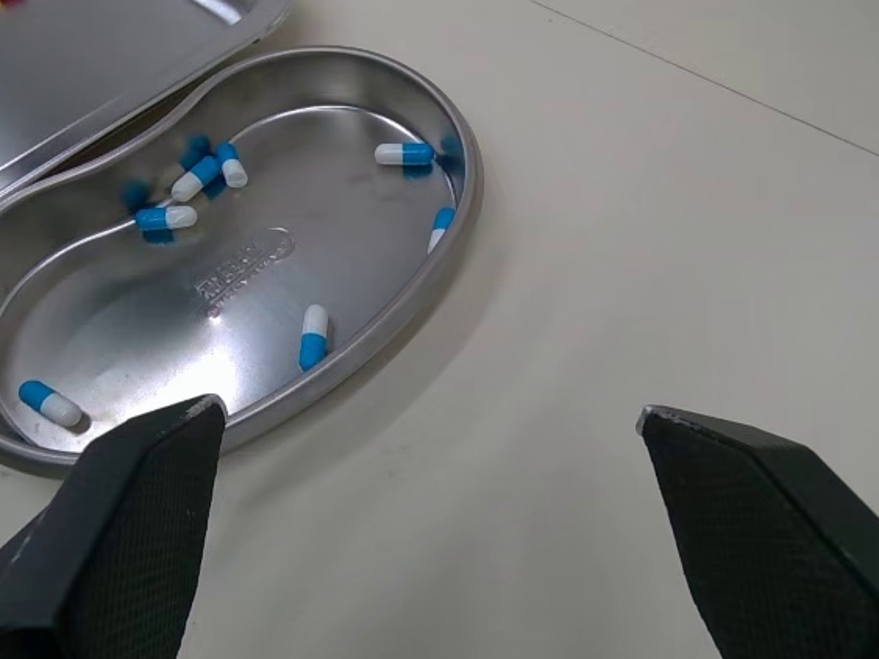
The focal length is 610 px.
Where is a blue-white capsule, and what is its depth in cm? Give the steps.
Pixel: (36, 394)
Opposite edges: (21, 385), (77, 422)
Apparent span = sqrt((77 - 21)^2 + (422 - 385)^2) = 67 px
Actual span ≈ 2.0 cm
Distance = focal length * actual span / apparent span = 610 * 2.0 / 67 = 18.2 cm
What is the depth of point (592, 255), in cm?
20.8
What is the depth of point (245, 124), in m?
0.230
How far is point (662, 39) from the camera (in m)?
0.269
